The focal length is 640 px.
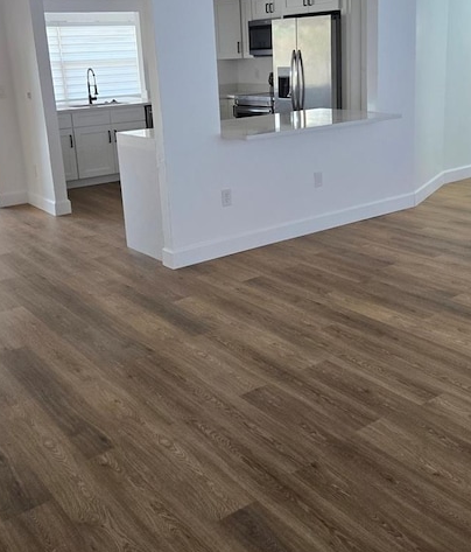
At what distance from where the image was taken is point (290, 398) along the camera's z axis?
2844 mm

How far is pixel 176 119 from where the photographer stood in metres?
4.20

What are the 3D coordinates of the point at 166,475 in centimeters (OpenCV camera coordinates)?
(-25, 72, 240)

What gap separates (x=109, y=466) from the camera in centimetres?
247

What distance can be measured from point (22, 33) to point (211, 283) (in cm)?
340

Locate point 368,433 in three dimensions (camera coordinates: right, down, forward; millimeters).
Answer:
(527, 617, 2568)

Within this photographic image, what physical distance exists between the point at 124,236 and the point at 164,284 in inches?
52.2

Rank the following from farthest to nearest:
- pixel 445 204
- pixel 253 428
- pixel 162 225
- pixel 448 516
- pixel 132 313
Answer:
pixel 445 204, pixel 162 225, pixel 132 313, pixel 253 428, pixel 448 516

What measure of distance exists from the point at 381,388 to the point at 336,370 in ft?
0.82

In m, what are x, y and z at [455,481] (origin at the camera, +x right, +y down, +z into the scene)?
(0.77, 0.71, 2.28)

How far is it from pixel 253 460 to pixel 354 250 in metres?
2.57

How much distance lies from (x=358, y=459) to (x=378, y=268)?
2101mm

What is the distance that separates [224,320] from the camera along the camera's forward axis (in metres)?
3.66

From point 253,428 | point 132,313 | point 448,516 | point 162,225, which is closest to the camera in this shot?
point 448,516

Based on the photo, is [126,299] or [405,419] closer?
[405,419]

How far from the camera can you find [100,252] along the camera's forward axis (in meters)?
5.04

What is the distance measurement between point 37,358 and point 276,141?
2403 mm

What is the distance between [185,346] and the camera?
3387 mm

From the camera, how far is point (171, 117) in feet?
13.7

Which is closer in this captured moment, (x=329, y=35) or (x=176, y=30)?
(x=176, y=30)

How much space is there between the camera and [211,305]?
388 centimetres

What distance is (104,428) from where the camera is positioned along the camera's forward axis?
8.88 feet
